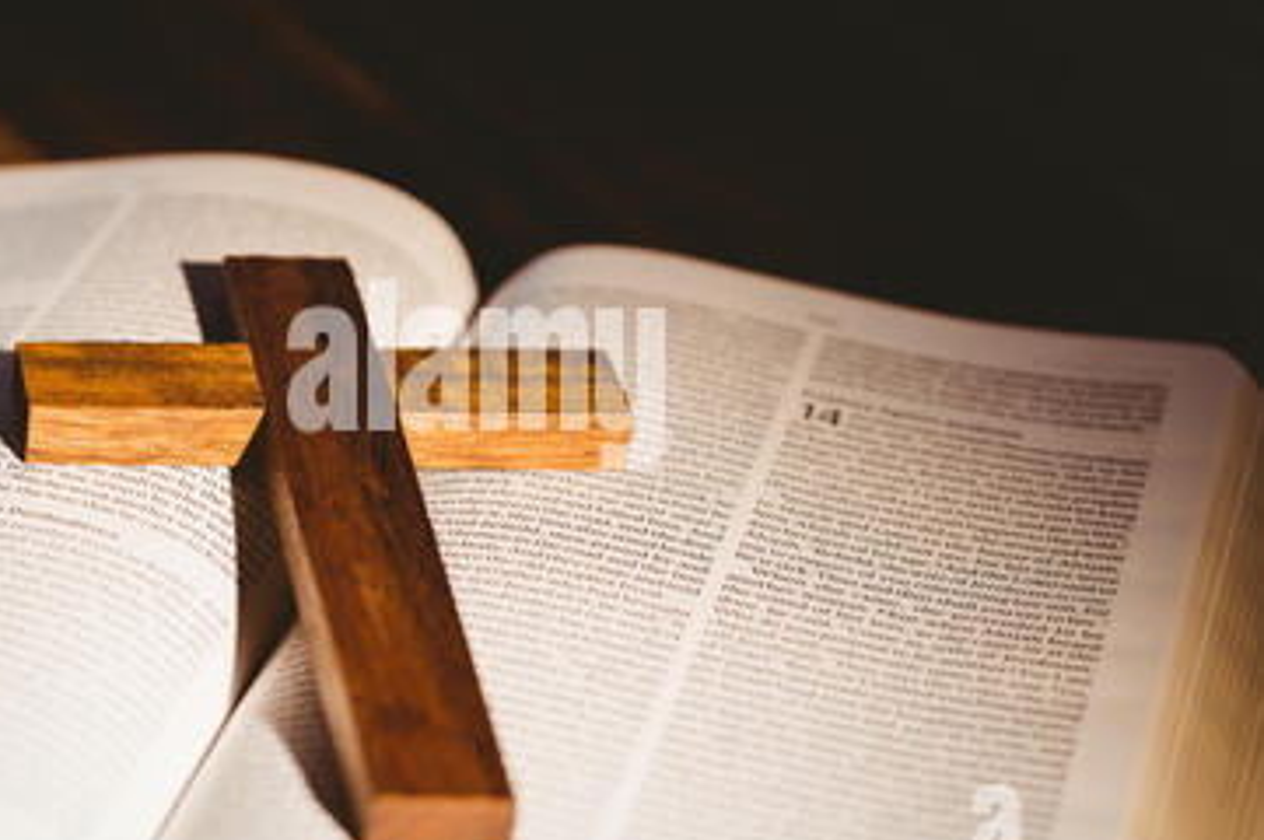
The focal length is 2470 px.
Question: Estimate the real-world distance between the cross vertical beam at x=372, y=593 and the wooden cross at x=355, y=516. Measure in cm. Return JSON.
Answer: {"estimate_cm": 1.7}

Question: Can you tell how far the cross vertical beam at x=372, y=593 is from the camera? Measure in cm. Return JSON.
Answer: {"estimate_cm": 32.3}

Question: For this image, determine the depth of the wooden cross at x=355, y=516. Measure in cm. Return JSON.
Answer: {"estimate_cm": 33.7}

